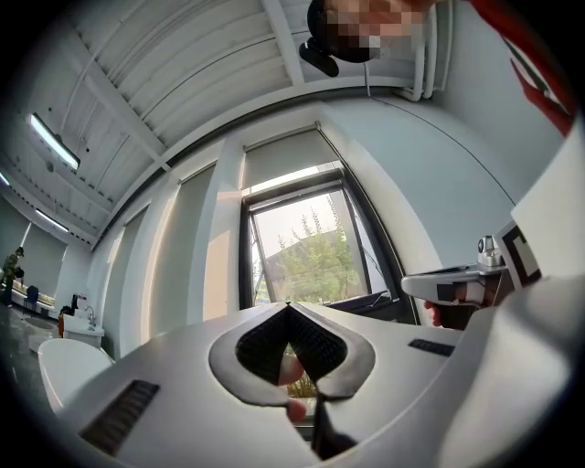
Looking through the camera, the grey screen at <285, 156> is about 961mm away.
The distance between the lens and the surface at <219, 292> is 483mm.
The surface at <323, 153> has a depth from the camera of 876mm.
